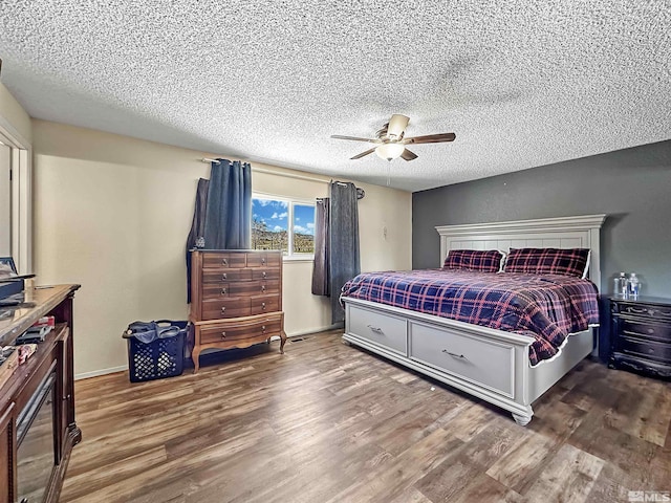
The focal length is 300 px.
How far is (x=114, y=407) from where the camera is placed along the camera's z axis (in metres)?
2.12

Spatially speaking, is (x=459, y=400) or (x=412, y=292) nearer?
(x=459, y=400)

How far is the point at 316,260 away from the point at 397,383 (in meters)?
1.98

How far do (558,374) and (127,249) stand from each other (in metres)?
3.89

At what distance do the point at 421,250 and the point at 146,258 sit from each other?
4099 mm

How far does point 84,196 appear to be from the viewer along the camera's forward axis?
2.59 m

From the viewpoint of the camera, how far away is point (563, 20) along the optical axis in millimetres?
1353

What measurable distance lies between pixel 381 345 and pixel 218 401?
1633 millimetres

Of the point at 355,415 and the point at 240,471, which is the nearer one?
the point at 240,471

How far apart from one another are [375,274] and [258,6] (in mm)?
2703

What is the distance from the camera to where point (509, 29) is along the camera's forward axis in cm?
141

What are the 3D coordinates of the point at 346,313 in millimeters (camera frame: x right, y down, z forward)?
(134, 759, 3588)

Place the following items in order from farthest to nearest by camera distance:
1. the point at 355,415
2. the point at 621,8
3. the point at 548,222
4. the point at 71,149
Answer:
1. the point at 548,222
2. the point at 71,149
3. the point at 355,415
4. the point at 621,8

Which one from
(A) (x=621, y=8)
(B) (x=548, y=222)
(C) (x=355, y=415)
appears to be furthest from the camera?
(B) (x=548, y=222)

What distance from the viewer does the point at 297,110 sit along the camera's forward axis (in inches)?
88.8

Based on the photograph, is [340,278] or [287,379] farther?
[340,278]

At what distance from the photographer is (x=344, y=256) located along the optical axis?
4.18m

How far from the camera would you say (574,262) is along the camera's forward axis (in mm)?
3213

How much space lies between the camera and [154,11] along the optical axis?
4.33ft

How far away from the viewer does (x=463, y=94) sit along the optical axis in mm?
2023

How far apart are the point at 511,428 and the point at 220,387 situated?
2.15 metres

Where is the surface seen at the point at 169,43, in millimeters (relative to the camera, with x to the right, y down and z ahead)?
(-860, -1077, 1527)

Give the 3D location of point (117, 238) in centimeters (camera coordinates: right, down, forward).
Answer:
(-202, -12, 274)
